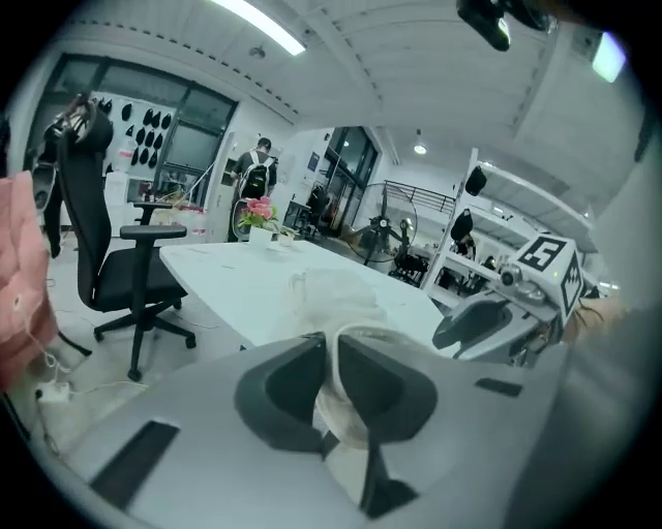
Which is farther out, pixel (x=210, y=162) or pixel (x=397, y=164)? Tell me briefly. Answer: Farther: pixel (x=397, y=164)
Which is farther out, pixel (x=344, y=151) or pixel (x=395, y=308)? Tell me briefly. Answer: Farther: pixel (x=344, y=151)
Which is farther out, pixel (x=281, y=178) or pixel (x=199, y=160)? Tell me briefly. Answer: Farther: pixel (x=281, y=178)
